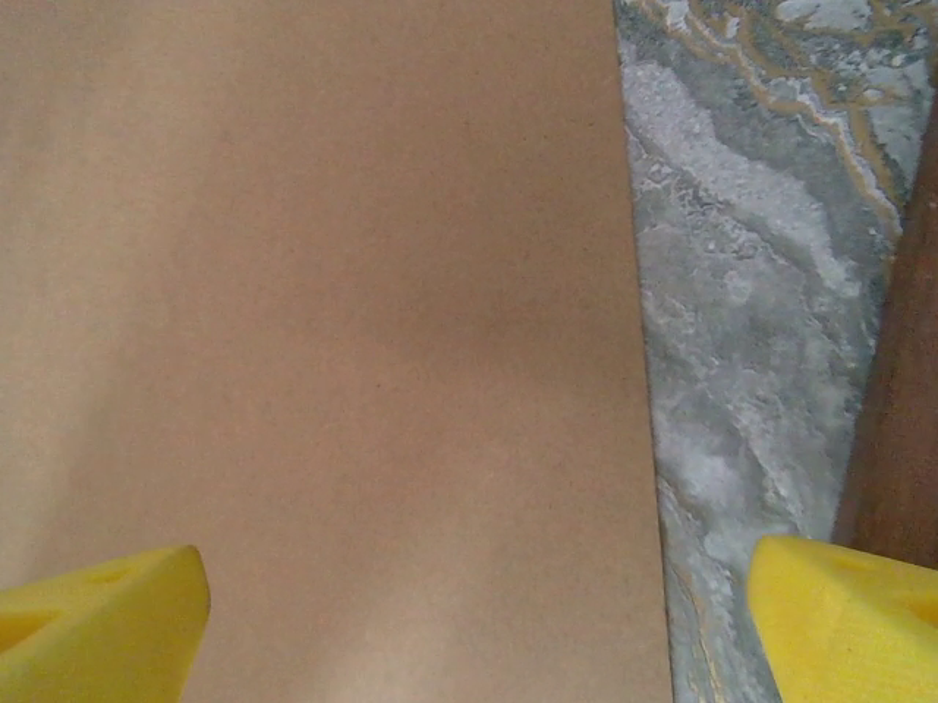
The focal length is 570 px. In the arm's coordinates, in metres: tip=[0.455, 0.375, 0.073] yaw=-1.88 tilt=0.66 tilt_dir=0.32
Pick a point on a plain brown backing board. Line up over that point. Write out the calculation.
Plain brown backing board: at (320, 315)
Where the gripper would land: (556, 514)
Gap right in the image ≈ -0.067 m
Gap up in the image ≈ 0.052 m
Image right, in the arm's axes = (cos(yaw), sin(yaw)) = (cos(-1.88), sin(-1.88)) = (-0.304, -0.953)
Image up, in the arm's axes = (-sin(yaw), cos(yaw)) = (0.953, -0.304)
Move = gap right × image right + gap up × image up = -0.067 × (-0.304, -0.953) + 0.052 × (0.953, -0.304) = (0.070, 0.048) m
Goal = tip + move = (0.455, 0.375) + (0.070, 0.048) = (0.525, 0.423) m
Length of the move = √(0.070² + 0.048²) = 0.085 m
Lined up before the move (within 0.02 m)? 0.085 ≥ 0.02, so no
